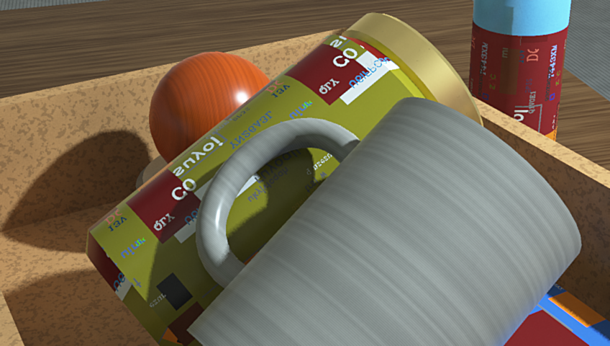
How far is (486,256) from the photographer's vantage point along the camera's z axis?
0.242m

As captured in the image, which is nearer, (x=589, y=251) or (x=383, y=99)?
(x=383, y=99)

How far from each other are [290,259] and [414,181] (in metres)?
0.040

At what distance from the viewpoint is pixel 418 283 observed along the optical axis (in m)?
0.237

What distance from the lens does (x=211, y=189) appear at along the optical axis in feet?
0.978

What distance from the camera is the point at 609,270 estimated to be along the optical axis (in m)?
0.394

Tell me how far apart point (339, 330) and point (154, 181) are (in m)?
0.116

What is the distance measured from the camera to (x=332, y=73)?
32.3 cm

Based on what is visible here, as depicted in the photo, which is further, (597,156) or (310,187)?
(597,156)

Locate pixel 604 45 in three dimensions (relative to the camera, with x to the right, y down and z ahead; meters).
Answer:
(0.973, -0.415, 2.974)

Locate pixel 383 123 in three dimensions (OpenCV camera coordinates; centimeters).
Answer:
(2.3, -1.5, 27.1)

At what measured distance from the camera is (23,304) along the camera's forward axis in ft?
1.453

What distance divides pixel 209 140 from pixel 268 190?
34 millimetres

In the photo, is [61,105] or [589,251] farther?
[61,105]

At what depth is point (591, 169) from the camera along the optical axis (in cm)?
39.7

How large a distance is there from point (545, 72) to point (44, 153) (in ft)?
0.907

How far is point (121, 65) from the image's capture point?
0.731 m

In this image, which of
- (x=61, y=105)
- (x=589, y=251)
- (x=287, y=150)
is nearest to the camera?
(x=287, y=150)

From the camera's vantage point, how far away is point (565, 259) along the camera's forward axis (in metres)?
0.261

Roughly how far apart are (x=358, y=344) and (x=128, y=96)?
308mm

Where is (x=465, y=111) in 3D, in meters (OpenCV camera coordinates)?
(0.058, -0.022, 0.329)

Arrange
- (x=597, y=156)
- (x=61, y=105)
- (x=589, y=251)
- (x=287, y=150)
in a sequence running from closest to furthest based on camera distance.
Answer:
1. (x=287, y=150)
2. (x=589, y=251)
3. (x=61, y=105)
4. (x=597, y=156)

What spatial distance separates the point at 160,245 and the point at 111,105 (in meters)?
0.219
